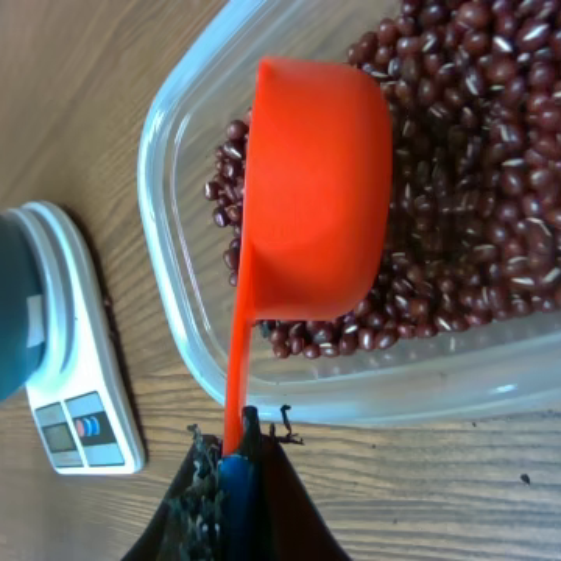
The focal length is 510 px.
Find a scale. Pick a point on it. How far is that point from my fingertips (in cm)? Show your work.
Where the fingertips would meet: pixel (250, 464), depth ~ 9.5 cm
Scale: pixel (80, 407), depth ~ 37.6 cm
Forward = object depth - fingertip depth = 37.6 - 9.5 = 28.1 cm
Right of the fingertips ~ -12.7 cm
Down from the fingertips ~ 6.2 cm
Total distance = sqrt(forward**2 + right**2 + down**2) = sqrt(28.1**2 + (-12.7)**2 + 6.2**2) = 31.5 cm
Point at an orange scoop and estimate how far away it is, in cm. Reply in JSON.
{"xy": [320, 130], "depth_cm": 10.3}
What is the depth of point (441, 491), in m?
0.192
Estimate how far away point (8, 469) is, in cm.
60.7
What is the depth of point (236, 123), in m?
0.172
